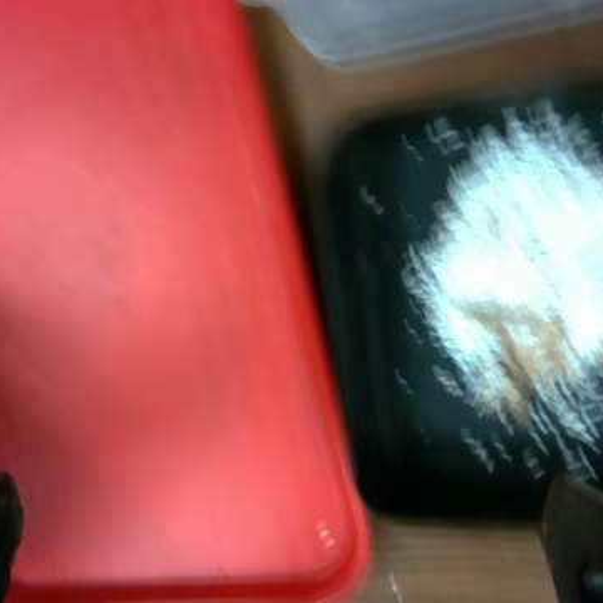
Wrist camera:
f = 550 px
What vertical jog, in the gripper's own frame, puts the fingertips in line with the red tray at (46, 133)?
29 mm up.
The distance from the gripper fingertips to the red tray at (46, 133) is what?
292 mm.
